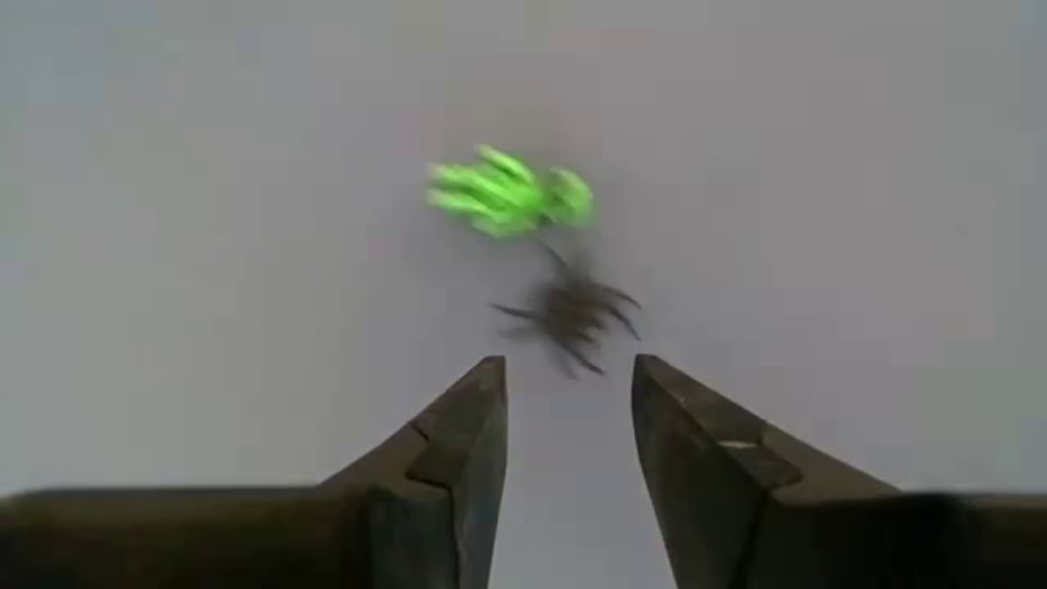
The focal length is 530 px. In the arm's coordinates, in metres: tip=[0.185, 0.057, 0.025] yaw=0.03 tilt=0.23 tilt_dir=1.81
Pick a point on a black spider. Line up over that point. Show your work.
Black spider: at (571, 311)
Where the gripper would land: (567, 344)
Offset right in the image ≈ 0.000 m
Offset up in the image ≈ 0.009 m
Image right, in the arm's axes = (cos(yaw), sin(yaw)) = (cos(0.03), sin(0.03)) = (1.000, 0.030)
Image up, in the arm's axes = (-sin(yaw), cos(yaw)) = (-0.030, 1.000)
Move = offset right × image right + offset up × image up = 0.000 × (1.000, 0.030) + 0.009 × (-0.030, 1.000) = (0.000, 0.009) m
New position = tip + move = (0.185, 0.057) + (0.000, 0.009) = (0.185, 0.066) m
Length of the move = √(0.000² + 0.009²) = 0.009 m
Lined up before the move (within 0.02 m)? 0.009 < 0.02, so yes
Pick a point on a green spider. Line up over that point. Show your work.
Green spider: at (509, 193)
Where the gripper would land: (567, 344)
Offset right in the image ≈ -0.015 m
Offset up in the image ≈ 0.039 m
Image right, in the arm's axes = (cos(yaw), sin(yaw)) = (cos(0.03), sin(0.03)) = (1.000, 0.030)
Image up, in the arm's axes = (-sin(yaw), cos(yaw)) = (-0.030, 1.000)
Move = offset right × image right + offset up × image up = -0.015 × (1.000, 0.030) + 0.039 × (-0.030, 1.000) = (-0.016, 0.039) m
New position = tip + move = (0.185, 0.057) + (-0.016, 0.039) = (0.169, 0.096) m
Length of the move = √((-0.016)² + 0.039²) = 0.042 m
Lined up before the move (within 0.02 m)? 0.042 ≥ 0.02, so no
